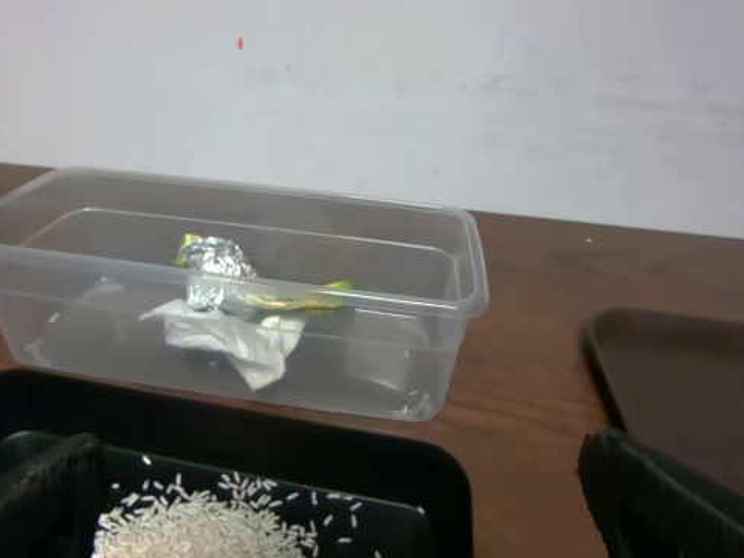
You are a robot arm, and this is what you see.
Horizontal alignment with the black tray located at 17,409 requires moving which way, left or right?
The black tray located at 17,409? left.
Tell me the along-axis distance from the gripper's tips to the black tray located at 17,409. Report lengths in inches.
The black tray located at 17,409: 6in.
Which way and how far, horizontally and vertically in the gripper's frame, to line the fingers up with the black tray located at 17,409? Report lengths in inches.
The gripper should go 7in to the left and 5in down.
